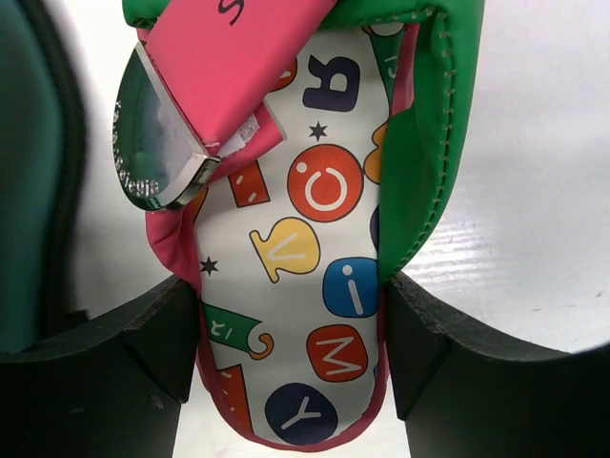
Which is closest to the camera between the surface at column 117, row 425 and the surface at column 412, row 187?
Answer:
surface at column 117, row 425
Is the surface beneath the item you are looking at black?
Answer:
No, the surface is a pale whitish colour.
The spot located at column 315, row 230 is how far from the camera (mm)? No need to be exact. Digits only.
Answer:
117
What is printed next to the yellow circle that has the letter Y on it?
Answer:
The Y's circle is dark blue, not yellow.
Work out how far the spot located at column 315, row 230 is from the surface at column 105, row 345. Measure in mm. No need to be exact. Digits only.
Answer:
65
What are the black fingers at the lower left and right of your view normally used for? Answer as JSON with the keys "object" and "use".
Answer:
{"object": "black gripper fingers", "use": "grasping and holding things"}
